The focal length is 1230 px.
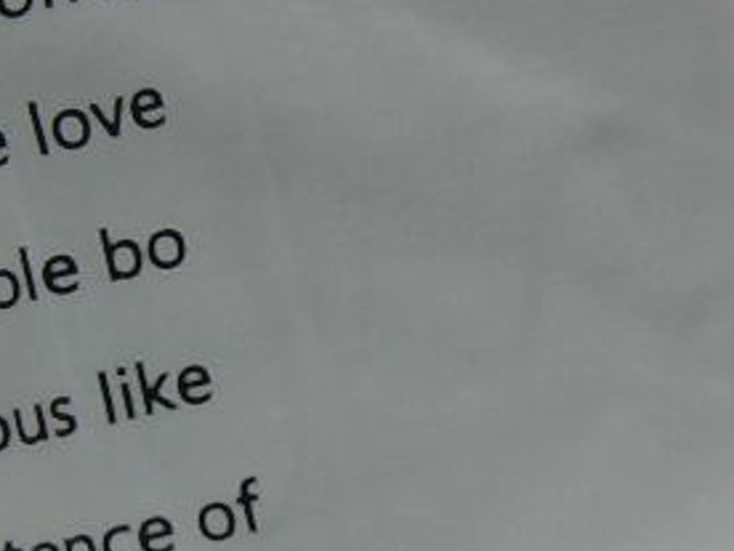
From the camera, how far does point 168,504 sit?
20.0 cm

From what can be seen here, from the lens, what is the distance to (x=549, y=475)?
0.19m

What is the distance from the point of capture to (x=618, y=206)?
190 millimetres

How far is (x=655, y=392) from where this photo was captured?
189 mm

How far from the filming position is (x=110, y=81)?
0.663ft

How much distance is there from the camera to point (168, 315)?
0.658 ft

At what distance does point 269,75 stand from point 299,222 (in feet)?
0.08

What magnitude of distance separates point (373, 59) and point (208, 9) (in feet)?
0.09

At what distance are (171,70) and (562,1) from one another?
6.3 centimetres

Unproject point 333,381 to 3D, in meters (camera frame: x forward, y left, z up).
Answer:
(0.196, 0.005, -0.017)

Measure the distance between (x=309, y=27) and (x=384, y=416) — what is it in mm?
63

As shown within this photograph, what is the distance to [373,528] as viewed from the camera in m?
0.20

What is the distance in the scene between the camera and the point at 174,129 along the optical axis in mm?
200

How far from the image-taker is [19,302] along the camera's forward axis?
20.4 centimetres

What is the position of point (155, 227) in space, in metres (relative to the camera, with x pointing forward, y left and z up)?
(0.201, 0.034, 0.008)

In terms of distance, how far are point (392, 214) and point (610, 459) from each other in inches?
2.03

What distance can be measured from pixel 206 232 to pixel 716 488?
0.09 metres

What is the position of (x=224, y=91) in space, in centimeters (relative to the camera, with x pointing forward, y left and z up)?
(19.9, 2.2, 2.9)
